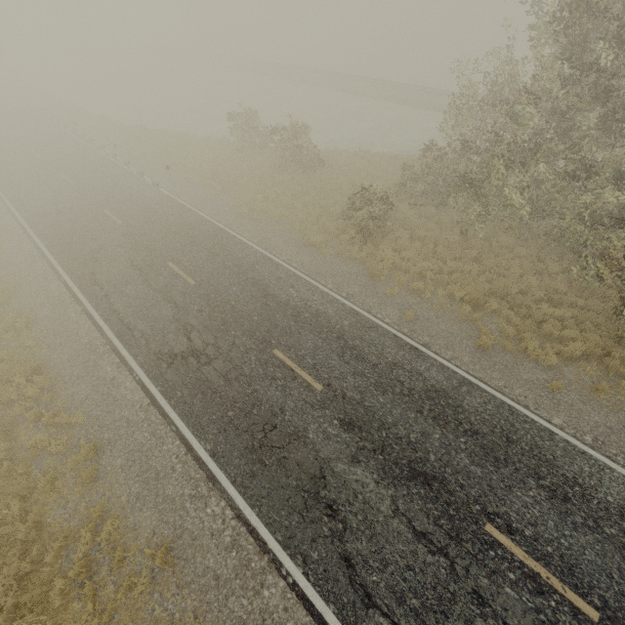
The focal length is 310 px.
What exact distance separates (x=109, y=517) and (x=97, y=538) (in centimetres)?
77

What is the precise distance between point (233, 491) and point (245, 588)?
193 cm

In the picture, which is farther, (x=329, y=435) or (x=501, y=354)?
(x=501, y=354)

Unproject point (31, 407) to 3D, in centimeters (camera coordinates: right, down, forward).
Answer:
(-887, 301, 988)

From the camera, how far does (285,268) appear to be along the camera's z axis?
14.2 meters

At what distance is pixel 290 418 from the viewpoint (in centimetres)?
914

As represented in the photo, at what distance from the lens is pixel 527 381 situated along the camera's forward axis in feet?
33.2

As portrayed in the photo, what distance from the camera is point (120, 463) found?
8641 mm

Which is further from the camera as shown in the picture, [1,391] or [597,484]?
[1,391]

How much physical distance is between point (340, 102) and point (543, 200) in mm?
32076

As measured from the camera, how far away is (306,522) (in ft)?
24.3

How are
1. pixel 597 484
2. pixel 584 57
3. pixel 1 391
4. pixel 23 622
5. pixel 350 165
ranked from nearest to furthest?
1. pixel 23 622
2. pixel 597 484
3. pixel 584 57
4. pixel 1 391
5. pixel 350 165

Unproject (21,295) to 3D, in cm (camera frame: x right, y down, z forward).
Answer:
(-1259, -74, 1355)

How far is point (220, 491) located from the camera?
8039mm

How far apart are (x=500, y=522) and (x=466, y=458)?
1.47 m

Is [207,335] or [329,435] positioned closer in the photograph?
[329,435]

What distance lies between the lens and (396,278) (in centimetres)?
1334

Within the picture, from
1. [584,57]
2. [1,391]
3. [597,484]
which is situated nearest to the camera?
[597,484]

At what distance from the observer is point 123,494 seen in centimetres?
811

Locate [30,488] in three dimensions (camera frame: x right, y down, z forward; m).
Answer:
(-7.44, 4.66, 8.26)

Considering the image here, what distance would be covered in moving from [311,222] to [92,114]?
1203 inches
